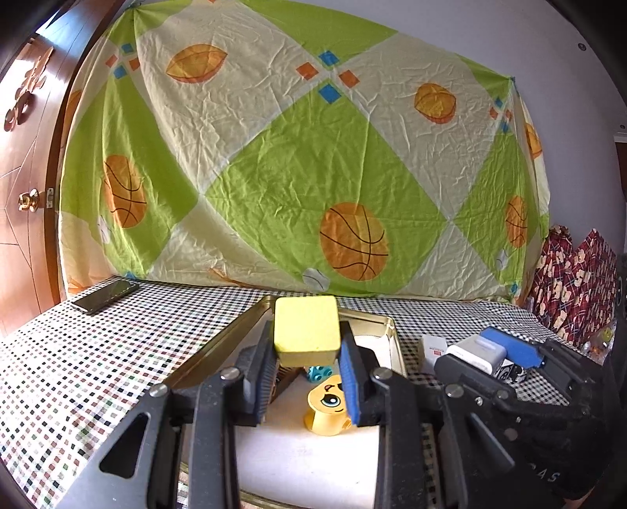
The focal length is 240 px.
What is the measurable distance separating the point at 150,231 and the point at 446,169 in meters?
0.68

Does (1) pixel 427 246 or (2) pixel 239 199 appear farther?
(1) pixel 427 246

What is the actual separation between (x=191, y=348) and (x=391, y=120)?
0.56 m

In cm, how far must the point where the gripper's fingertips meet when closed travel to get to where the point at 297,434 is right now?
11.8

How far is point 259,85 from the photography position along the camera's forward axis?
1.218 feet

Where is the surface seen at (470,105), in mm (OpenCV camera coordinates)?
(450, -443, 424)

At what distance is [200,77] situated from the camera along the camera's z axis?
0.34 m

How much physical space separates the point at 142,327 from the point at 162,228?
0.749 feet

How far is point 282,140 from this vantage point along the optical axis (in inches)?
16.02

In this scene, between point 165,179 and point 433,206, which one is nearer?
point 165,179

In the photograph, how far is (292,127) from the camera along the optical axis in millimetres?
405

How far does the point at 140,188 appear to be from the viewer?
398mm

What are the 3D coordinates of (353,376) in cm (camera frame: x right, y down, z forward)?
(1.7, 3.9, 7.8)

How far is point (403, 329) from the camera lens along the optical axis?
0.41m

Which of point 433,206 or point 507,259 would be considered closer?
point 433,206

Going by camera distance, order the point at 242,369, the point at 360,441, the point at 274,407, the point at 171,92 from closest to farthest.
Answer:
1. the point at 242,369
2. the point at 360,441
3. the point at 274,407
4. the point at 171,92

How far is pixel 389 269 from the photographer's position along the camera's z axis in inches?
19.84

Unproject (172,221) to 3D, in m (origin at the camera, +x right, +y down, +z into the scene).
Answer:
(-0.279, -0.097, 0.436)

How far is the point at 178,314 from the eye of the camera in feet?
1.18

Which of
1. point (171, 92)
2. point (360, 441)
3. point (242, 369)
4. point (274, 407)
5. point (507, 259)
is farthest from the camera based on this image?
point (507, 259)

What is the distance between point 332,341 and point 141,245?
1.619 feet

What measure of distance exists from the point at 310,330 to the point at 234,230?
401 millimetres

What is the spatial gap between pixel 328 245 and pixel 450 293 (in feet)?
1.18

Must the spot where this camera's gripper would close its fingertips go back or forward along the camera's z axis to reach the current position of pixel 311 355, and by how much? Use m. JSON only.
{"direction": "back", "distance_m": 0.029}

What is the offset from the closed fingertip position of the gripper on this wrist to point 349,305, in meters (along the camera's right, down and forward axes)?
(0.090, 0.044, 0.356)

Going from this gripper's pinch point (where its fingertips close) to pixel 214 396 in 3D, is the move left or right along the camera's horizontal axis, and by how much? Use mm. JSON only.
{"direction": "left", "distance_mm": 29}

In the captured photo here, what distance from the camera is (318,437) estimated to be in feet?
0.56
